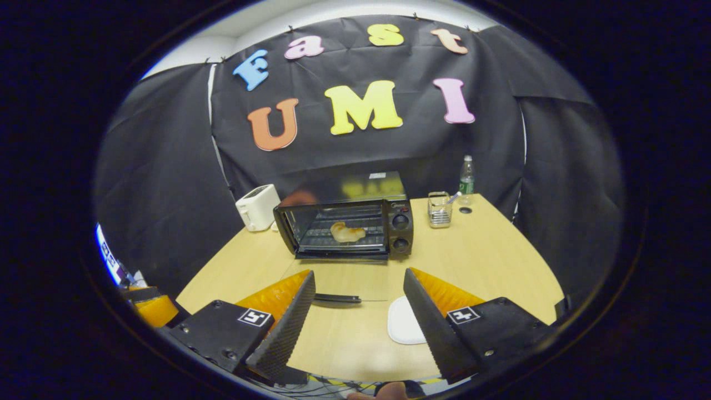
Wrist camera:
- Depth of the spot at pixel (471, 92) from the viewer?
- 63.0 cm
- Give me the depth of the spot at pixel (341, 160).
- 84.9 cm
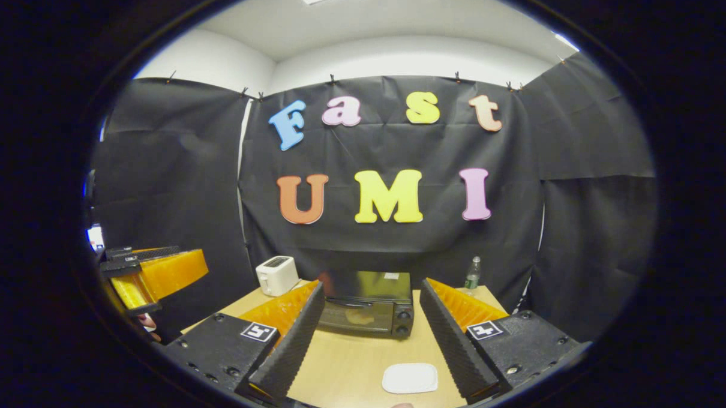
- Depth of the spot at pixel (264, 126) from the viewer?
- 100.9 cm
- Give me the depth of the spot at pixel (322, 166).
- 103.4 cm
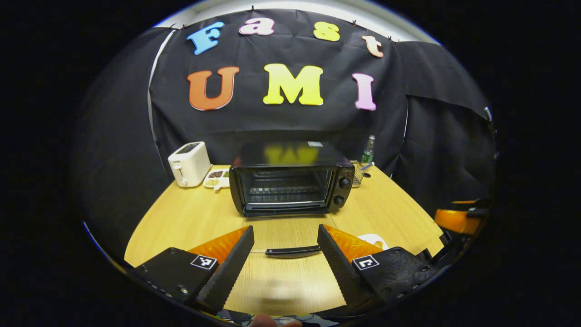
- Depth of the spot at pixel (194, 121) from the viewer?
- 61.7 cm
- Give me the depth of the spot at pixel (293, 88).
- 67.3 cm
